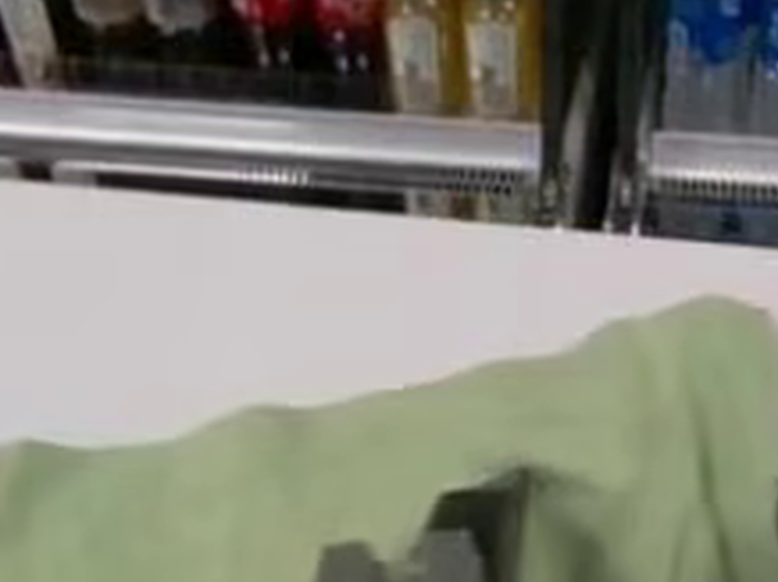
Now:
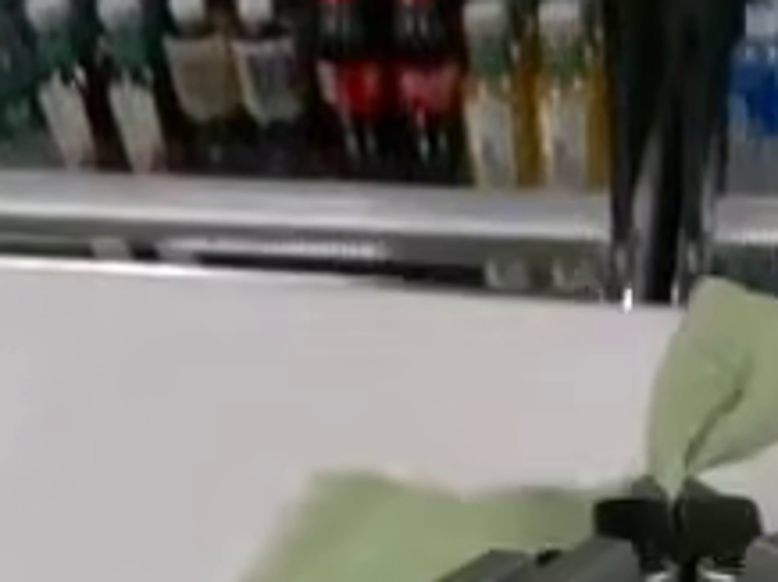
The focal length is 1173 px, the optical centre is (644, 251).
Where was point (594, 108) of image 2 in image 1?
[525, 32]
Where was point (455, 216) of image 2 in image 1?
[374, 142]
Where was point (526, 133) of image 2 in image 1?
[452, 56]
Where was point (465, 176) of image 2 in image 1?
[387, 101]
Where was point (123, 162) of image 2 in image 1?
[11, 73]
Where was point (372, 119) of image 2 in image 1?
[287, 35]
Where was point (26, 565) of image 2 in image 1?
out of view
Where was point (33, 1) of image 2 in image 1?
out of view
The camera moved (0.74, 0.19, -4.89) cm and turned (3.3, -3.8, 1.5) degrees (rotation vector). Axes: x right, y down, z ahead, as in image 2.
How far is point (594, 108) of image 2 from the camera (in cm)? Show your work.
Match in image 1: (525, 32)
Lens distortion: small
Corrected for the turn = (525, 32) rotated by (-3.3, 3.8, -1.5) degrees = (599, 104)
Disparity in x = 599 - 594 = 5 px, too small to triangulate
Estimated depth ≈ 110.9 cm
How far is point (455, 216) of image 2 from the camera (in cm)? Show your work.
Match in image 1: (374, 142)
Lens distortion: small
Corrected for the turn = (374, 142) rotated by (-3.3, 3.8, -1.5) degrees = (454, 217)
Disparity in x = 454 - 455 = -1 px, too small to triangulate
Estimated depth ≈ 111.6 cm
